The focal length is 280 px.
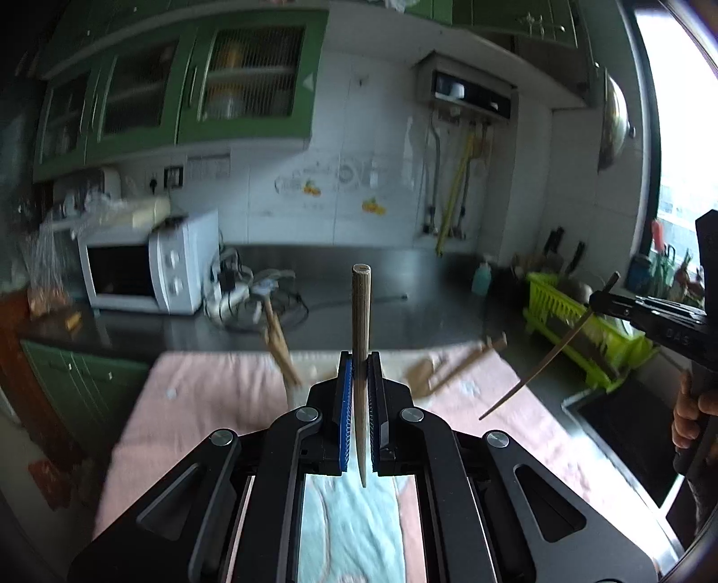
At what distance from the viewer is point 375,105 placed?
2.849 ft

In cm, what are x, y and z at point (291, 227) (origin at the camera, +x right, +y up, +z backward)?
(-26.2, 23.5, -99.7)

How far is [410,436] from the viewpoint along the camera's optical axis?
75 mm

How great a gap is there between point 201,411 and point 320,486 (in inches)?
9.22

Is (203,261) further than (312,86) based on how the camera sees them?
Yes

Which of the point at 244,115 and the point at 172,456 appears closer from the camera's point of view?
the point at 172,456

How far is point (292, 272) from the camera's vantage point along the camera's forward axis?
103.3 centimetres

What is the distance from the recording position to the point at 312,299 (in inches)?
34.13

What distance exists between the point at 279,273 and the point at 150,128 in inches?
26.81

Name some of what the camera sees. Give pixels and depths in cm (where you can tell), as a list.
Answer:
- wooden chopstick (361,322): 11.5 cm
- dark sink (623,430)

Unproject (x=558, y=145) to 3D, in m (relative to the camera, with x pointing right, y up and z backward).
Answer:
(0.855, 0.628, -0.857)

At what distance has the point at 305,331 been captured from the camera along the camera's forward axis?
688mm

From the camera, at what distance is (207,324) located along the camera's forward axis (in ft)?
2.148

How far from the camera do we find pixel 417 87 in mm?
839

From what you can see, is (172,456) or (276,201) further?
(276,201)

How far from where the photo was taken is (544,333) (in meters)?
0.713

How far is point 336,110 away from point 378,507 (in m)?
1.100

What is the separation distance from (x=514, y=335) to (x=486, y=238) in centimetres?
52.0
